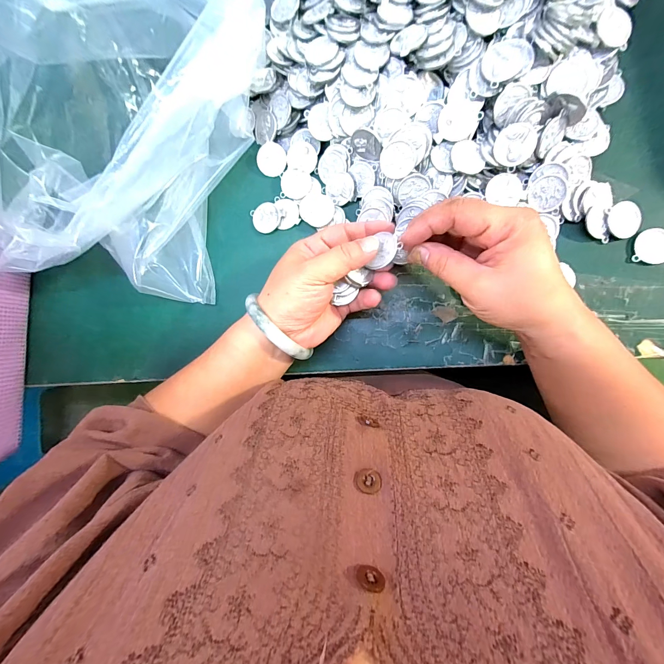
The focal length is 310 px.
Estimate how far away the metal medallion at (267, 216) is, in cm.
31.1
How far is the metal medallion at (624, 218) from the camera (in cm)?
26.6
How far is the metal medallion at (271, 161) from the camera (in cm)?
30.9
